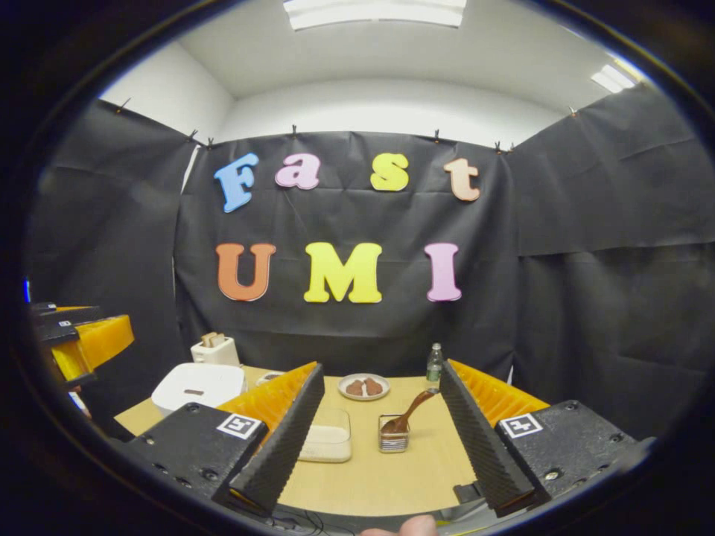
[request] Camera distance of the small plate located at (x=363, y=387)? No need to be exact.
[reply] Its depth is about 84 cm.
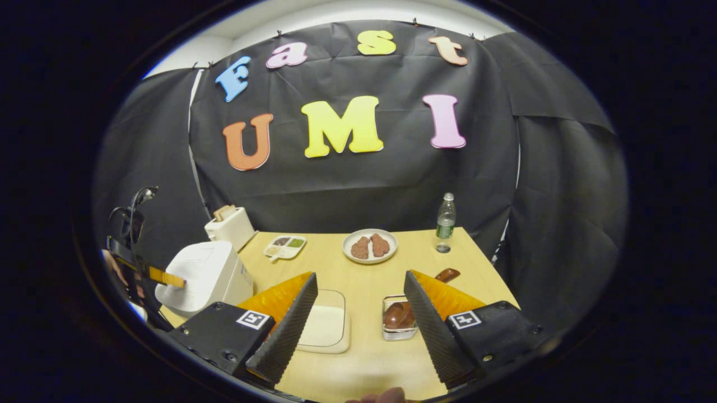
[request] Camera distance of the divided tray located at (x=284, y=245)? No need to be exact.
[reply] Its depth is about 68 cm.
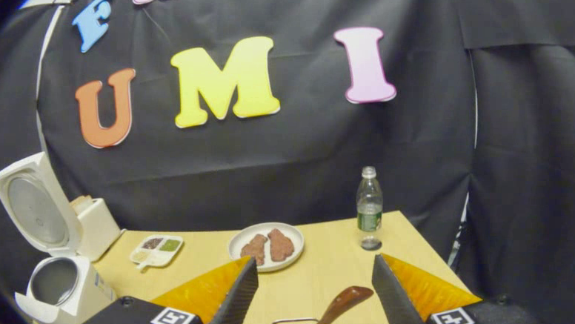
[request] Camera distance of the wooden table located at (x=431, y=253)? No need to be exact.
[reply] Its depth is about 45 cm.
